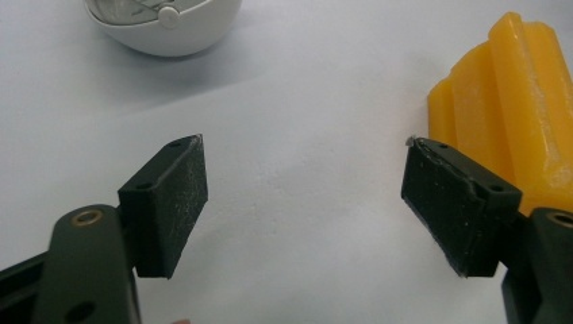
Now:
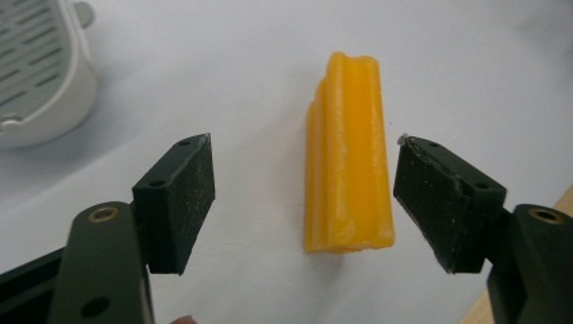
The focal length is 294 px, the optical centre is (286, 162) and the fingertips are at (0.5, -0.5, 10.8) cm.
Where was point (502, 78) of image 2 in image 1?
out of view
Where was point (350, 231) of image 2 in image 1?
[566, 175]
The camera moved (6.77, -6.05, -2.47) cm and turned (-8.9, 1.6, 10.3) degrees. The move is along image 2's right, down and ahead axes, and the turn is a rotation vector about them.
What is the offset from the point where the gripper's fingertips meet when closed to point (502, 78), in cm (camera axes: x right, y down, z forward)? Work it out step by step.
Match in image 1: out of view, so can't triangulate
Depth by eye: about 27.1 cm
Right of the camera: about 20.1 cm
Down from the camera: about -7.8 cm
Offset = (right, down, depth) - fingertips = (20.1, -7.8, 27.1) - (0.5, -0.5, 10.8) = (19.6, -7.3, 16.3) cm
Between the fingers? no
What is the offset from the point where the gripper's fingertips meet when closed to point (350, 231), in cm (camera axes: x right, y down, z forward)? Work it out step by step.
Match in image 1: (566, 175)
Lens distortion: small
Corrected for the turn = (566, 175) rotated by (8.9, -1.6, -10.3) degrees = (549, 80)
Parallax in x = 549 - 350 = 199 px
Pixels from centre = 549 - 286 = 263 px
Depth = (focal length * move right - pixels from centre * move ahead) / parallax = (294 * 6.77 - 263 * (-2.47)) / 199 = (1990.38 - (-649.61)) / 199 = 2639.99 / 199 = 13.3 cm
Right of the camera = (x - centre x) * depth / focal length = (350 - 286) * 13.3 / 294 = 2.9 cm
Down from the camera = (y - centre y) * depth / focal length = (231 - 162) * 13.3 / 294 = 3.1 cm
Offset = (right, down, depth) - fingertips = (2.9, 3.1, 13.3) - (0.5, -0.5, 10.8) = (2.4, 3.6, 2.5) cm
Between the fingers? no
